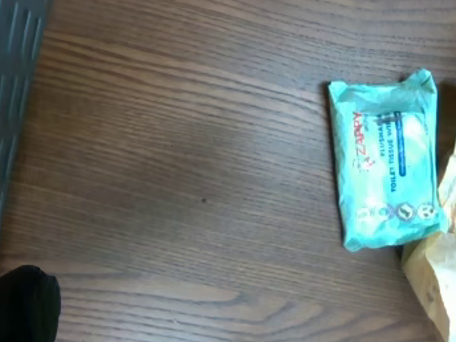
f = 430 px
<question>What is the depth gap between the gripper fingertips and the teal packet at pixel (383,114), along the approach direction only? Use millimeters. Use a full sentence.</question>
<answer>Along the tool axis, the teal packet at pixel (383,114) sits beyond the tool tip by 212 mm.</answer>
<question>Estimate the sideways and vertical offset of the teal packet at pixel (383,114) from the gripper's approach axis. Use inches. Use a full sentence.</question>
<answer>To line the gripper up with the teal packet at pixel (383,114) in its own frame, it should move 3.5 in right and 1.8 in down.</answer>
